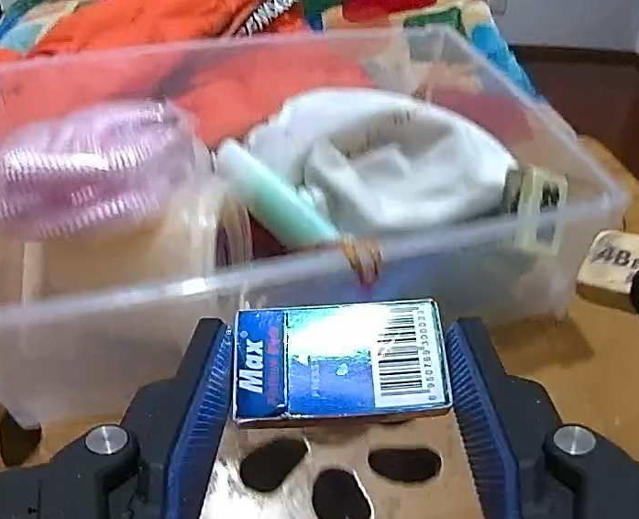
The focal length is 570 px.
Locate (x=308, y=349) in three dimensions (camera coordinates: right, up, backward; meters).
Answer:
(-0.002, -0.020, -0.124)

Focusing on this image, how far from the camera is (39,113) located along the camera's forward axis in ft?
0.843

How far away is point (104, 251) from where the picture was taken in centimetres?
17.9

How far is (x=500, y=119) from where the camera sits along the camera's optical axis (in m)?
0.271

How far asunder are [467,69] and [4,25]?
0.961 m

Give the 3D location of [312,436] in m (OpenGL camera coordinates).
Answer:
(-0.003, -0.069, -0.212)

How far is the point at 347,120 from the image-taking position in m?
0.233

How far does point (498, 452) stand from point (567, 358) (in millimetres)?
187

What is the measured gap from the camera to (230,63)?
0.275m

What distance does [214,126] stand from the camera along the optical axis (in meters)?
0.297

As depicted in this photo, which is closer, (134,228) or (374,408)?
(374,408)

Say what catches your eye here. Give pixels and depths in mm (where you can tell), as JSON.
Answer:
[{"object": "small blue box", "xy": [344, 361], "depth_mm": 122}, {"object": "orange jacket", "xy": [179, 20], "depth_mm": 390}, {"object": "eraser", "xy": [619, 265], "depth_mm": 152}, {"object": "clear plastic bin", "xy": [124, 323]}]

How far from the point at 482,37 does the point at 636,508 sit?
814 mm

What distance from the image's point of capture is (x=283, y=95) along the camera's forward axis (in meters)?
0.299

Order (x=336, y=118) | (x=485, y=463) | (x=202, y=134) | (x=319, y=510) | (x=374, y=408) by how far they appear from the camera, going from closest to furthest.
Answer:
1. (x=485, y=463)
2. (x=374, y=408)
3. (x=319, y=510)
4. (x=336, y=118)
5. (x=202, y=134)

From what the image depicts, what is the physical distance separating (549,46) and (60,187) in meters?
2.454

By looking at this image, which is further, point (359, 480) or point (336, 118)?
point (336, 118)

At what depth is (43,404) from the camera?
0.186 m
